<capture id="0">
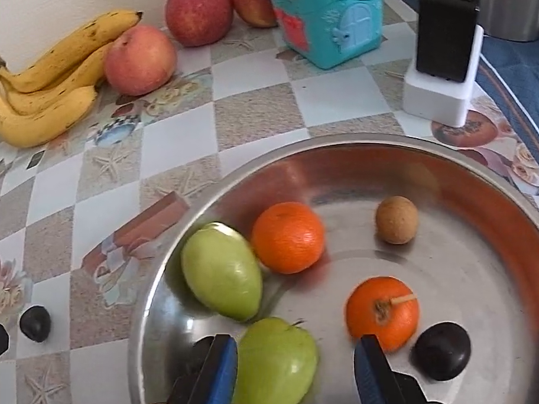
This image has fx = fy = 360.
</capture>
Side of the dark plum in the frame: right.
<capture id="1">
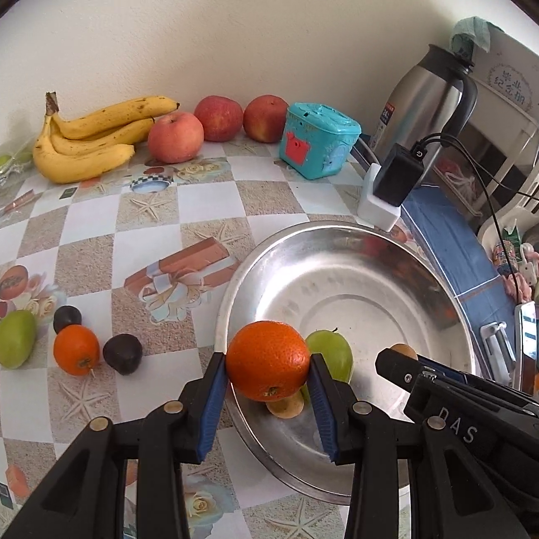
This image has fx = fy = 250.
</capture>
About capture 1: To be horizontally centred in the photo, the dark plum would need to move right.
